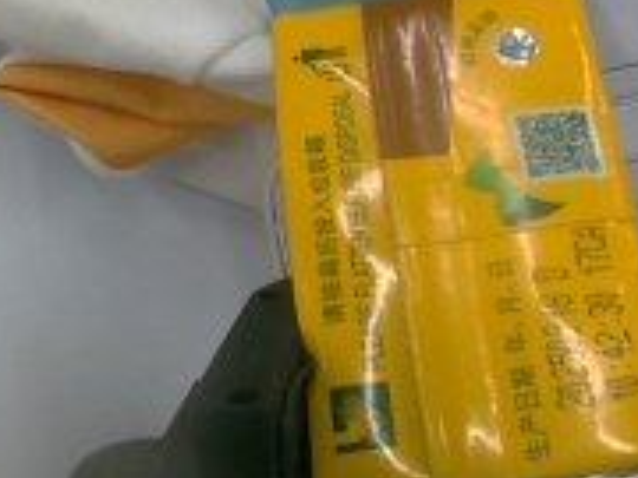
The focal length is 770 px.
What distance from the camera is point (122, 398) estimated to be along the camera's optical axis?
203 millimetres

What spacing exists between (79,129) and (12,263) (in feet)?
0.186

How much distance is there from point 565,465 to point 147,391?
5.97 inches

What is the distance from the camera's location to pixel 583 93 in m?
0.081

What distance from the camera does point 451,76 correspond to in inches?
3.34

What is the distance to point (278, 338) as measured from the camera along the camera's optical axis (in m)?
0.082

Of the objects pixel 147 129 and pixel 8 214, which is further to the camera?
pixel 8 214

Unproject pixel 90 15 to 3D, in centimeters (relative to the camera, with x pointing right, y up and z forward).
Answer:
(-4.4, 4.4, 16.1)

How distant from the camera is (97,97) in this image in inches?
7.11

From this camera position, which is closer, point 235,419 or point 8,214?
point 235,419

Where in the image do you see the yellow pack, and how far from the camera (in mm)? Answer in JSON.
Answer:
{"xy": [473, 256], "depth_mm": 76}

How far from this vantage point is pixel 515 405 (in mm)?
70

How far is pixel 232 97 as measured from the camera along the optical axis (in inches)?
6.70

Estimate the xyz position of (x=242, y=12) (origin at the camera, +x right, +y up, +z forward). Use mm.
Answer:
(-13, 42, 149)

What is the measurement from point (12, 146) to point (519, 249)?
0.191m

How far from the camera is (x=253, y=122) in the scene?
19.0 cm

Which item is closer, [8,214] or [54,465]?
[54,465]

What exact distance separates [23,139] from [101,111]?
60mm
